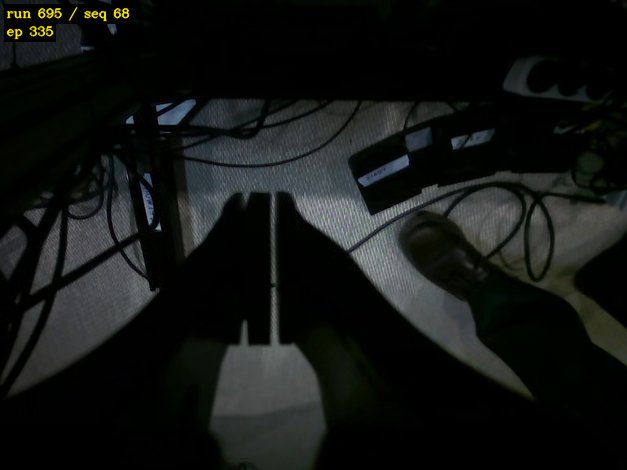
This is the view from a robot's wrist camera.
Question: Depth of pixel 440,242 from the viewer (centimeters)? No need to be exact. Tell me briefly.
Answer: From the viewpoint of this photo, pixel 440,242 is 48 centimetres away.

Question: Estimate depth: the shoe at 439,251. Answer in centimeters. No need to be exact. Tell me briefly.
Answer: Along the camera's viewing axis, the shoe at 439,251 is 48 centimetres out.

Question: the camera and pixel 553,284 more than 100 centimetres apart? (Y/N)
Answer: N.

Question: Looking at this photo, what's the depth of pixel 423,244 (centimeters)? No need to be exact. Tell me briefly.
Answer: The distance between the lens and pixel 423,244 is 48 centimetres.

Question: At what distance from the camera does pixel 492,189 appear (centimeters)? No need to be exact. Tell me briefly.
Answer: The camera is separated from pixel 492,189 by 51 centimetres.

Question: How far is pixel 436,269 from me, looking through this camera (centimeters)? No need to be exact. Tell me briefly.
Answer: Pixel 436,269 appears at a camera distance of 49 centimetres.

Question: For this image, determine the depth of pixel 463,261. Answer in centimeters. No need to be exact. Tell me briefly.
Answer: Measured from the camera, pixel 463,261 is 48 centimetres away.

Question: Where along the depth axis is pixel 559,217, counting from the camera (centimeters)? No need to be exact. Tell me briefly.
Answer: The estimated depth of pixel 559,217 from the camera is 54 centimetres.

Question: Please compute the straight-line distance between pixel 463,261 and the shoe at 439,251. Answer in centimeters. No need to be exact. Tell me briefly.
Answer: The vector from pixel 463,261 to the shoe at 439,251 has a length of 3 centimetres.

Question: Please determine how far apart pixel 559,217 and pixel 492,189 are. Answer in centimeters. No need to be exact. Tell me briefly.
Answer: The actual distance between pixel 559,217 and pixel 492,189 is close to 12 centimetres.

